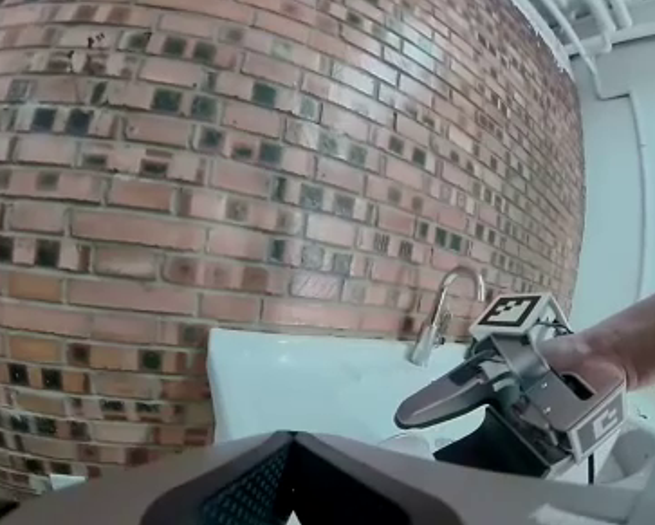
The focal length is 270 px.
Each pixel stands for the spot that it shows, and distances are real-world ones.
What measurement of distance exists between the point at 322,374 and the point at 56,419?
1.815 ft

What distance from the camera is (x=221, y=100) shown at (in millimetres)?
455

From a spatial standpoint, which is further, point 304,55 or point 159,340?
point 304,55

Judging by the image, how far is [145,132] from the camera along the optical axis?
396 mm

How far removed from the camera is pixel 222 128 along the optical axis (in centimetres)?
46.1

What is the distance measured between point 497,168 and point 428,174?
35.8 centimetres

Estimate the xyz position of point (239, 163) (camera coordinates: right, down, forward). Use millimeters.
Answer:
(-159, -188, 479)

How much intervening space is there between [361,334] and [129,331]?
0.502 m

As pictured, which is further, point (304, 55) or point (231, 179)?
point (304, 55)

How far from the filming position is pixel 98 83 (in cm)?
34.6

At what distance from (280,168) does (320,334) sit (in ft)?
1.170

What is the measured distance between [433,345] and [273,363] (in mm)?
412

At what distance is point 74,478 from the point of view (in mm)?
326

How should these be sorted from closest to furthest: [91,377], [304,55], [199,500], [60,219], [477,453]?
[199,500] → [477,453] → [60,219] → [91,377] → [304,55]

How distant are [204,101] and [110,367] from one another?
52.8 centimetres

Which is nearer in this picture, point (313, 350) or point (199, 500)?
point (199, 500)

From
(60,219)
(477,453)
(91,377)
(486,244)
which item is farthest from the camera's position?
(486,244)

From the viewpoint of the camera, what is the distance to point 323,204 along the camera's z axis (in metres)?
0.565

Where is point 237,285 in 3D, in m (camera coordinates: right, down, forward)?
(-0.170, 0.043, 0.492)

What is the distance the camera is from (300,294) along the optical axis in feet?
1.818

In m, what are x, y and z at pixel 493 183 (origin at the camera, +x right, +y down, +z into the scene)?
(0.550, -0.269, 0.847)

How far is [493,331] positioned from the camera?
0.239 metres

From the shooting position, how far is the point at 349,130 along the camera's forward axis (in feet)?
1.911
